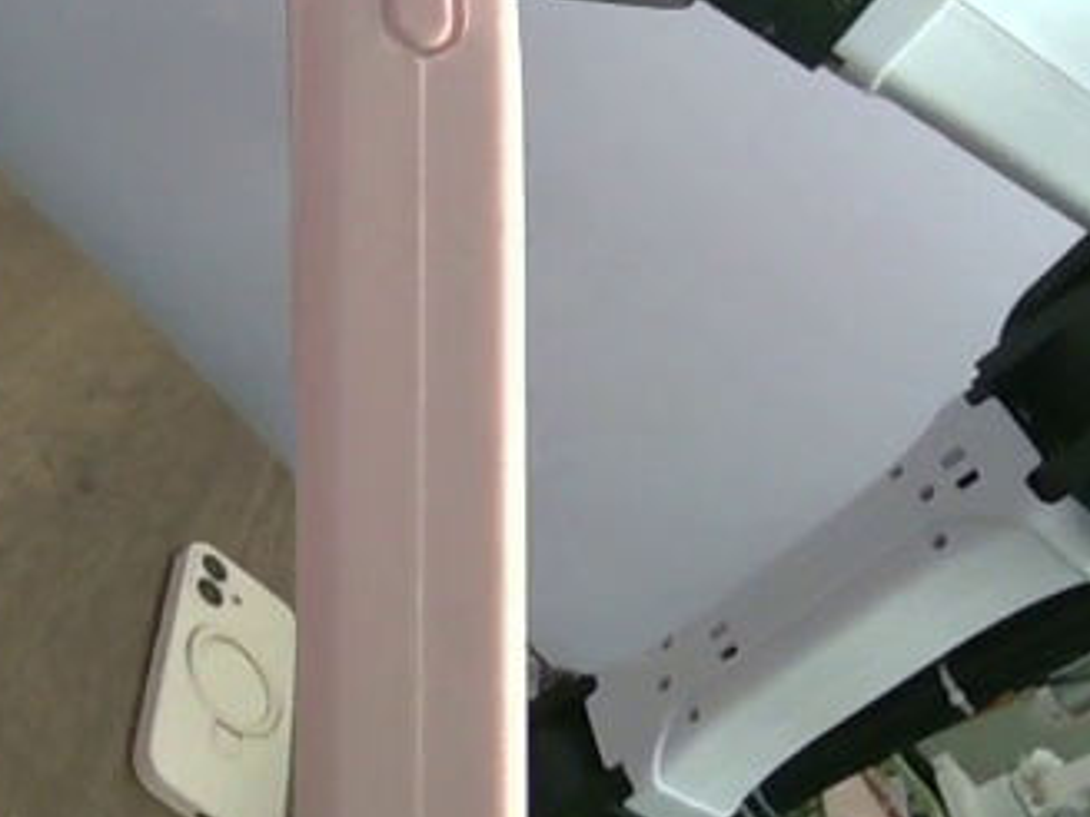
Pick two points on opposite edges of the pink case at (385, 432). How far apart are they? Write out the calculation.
Actual span ≈ 1.2 cm
Opposite edges: (301, 432), (523, 434)
Apparent span = √((523 − 301)² + (434 − 432)²) = 222 px
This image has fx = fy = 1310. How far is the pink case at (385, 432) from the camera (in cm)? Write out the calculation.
Distance = focal length × actual span / apparent span = 1310 × 1.2 / 222 = 7.1 cm
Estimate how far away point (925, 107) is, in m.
0.311
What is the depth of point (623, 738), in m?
0.498
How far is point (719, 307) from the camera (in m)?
0.768
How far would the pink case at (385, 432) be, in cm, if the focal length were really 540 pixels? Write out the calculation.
Distance = focal length × actual span / apparent span = 540 × 1.2 / 222 = 2.9 cm
